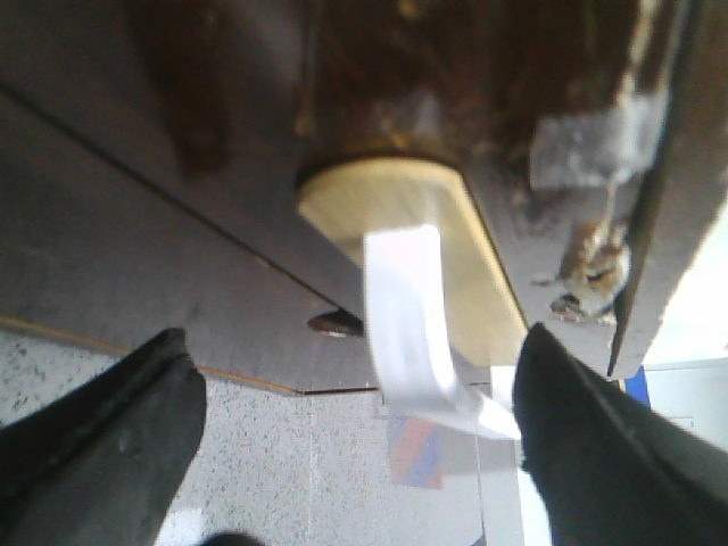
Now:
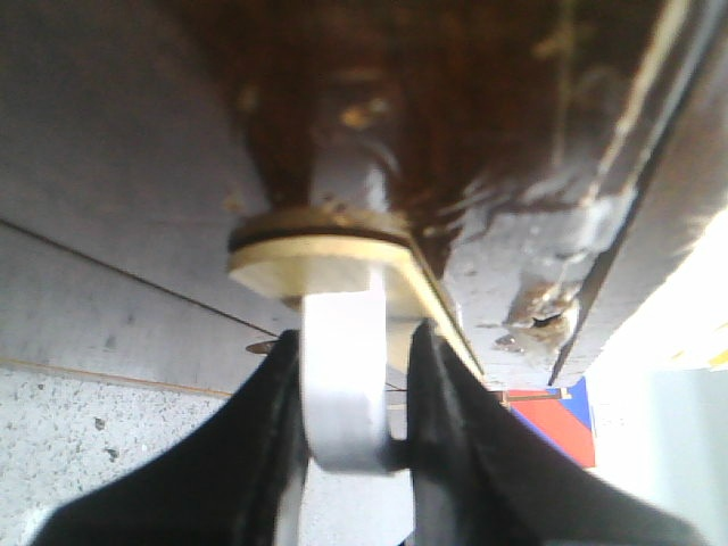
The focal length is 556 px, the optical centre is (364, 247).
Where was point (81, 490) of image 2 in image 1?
hidden
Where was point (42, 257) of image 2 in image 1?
[165, 216]
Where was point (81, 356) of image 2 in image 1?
hidden
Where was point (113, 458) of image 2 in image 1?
hidden
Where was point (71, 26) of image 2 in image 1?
out of view
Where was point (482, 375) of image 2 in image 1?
hidden
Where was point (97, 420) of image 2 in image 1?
hidden
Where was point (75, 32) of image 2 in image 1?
out of view
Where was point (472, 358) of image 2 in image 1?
hidden
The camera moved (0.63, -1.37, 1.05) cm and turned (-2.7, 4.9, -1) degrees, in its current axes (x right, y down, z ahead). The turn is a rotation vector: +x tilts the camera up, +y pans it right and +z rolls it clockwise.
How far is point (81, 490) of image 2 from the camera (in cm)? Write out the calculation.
In image 1: hidden, so can't triangulate
Estimated depth ≈ 23.9 cm
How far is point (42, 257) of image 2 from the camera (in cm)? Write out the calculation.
In image 1: (165, 216)
Lens distortion: small
With the camera's turn undone = (165, 216) rotated by (2.7, -4.9, 1) degrees = (109, 184)
Disparity in y = 184 - 257 = -73 px
Pixels from centre = 184 - 247 = -63 px
Depth = (focal length * move down - pixels from centre * move ahead) / disparity = (556 * (-1.37) - (-63) * 1.05) / (-73) = (-761.72 - (-66.15)) / (-73) = -695.57 / (-73) = 9.5 cm
